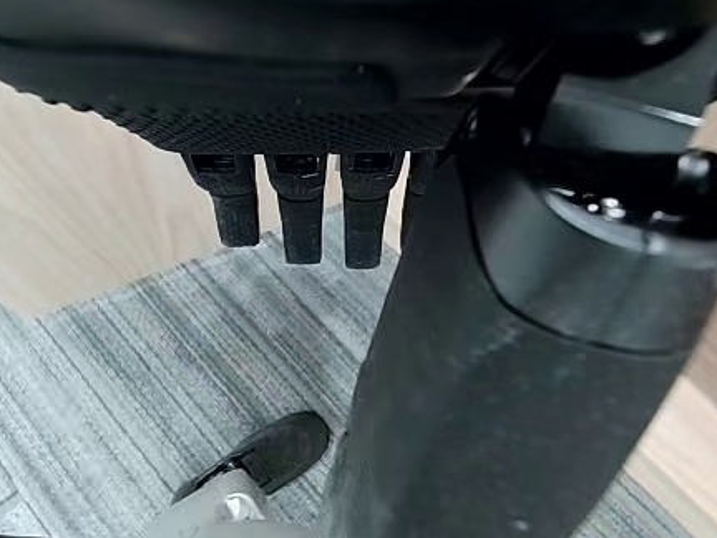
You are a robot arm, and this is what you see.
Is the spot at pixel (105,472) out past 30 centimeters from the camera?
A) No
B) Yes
B
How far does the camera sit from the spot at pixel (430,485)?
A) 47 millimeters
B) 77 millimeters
B
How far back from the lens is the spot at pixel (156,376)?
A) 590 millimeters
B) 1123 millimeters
A
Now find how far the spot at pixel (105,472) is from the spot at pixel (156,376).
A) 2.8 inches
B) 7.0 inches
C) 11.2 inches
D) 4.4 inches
D
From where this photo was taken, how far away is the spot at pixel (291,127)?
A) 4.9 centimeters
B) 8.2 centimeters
B
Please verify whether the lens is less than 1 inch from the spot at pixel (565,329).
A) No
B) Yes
A
